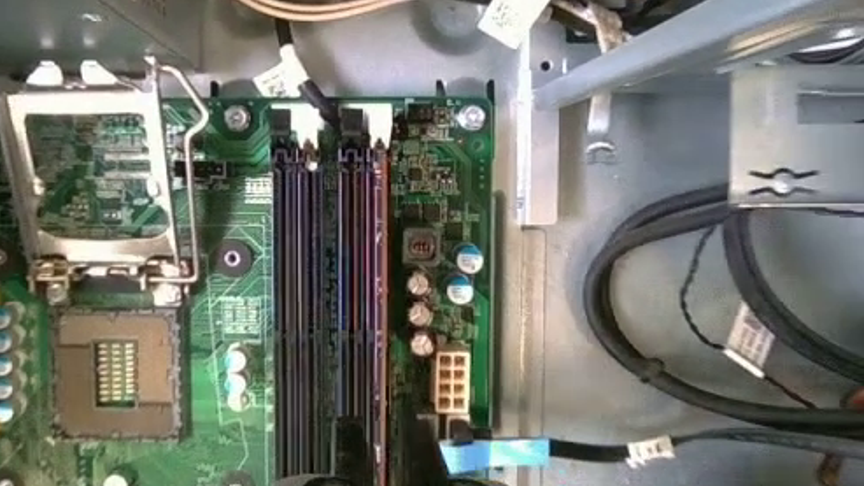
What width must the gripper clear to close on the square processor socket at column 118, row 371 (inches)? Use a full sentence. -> A grasp on the square processor socket at column 118, row 371 requires a jaw opening of about 1.6in.
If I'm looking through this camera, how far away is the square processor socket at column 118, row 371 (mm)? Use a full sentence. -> In camera coordinates, the square processor socket at column 118, row 371 has a depth of 218mm.
